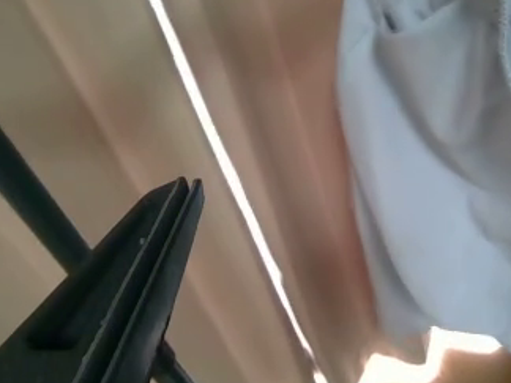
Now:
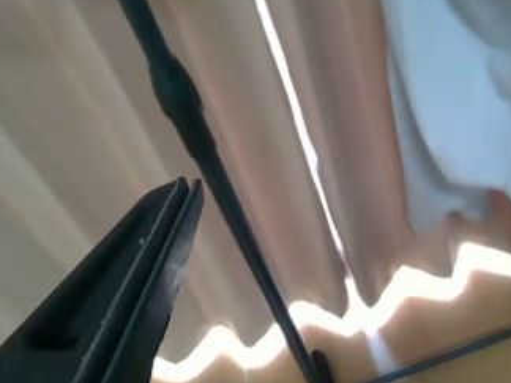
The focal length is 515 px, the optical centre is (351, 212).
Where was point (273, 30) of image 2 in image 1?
[228, 161]
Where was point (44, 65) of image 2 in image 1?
out of view
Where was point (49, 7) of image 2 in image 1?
out of view
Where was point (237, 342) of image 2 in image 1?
out of view
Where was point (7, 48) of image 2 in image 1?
out of view
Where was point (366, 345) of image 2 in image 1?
out of view
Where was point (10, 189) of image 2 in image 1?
out of view
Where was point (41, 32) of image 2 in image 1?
out of view
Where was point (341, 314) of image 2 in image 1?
out of view
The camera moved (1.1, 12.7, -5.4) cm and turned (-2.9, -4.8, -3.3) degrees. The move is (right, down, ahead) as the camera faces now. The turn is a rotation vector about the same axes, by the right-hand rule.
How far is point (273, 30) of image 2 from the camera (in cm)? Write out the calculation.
In image 1: (228, 161)
Lens distortion: small
With the camera's turn undone = (228, 161) rotated by (2.9, 4.8, 3.3) degrees = (276, 130)
Parallax in y = 130 - 30 = 100 px
Pixels from centre = 130 - 212 = -82 px
Depth = (focal length * move down - pixels from centre * move ahead) / parallax = (515 * 12.7 - (-82) * (-5.4)) / 100 = (6540.5 - 442.8) / 100 = 6097.7 / 100 = 61.0 cm
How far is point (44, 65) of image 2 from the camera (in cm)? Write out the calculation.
In image 1: out of view, so can't triangulate
Depth by eye ≈ 58.1 cm
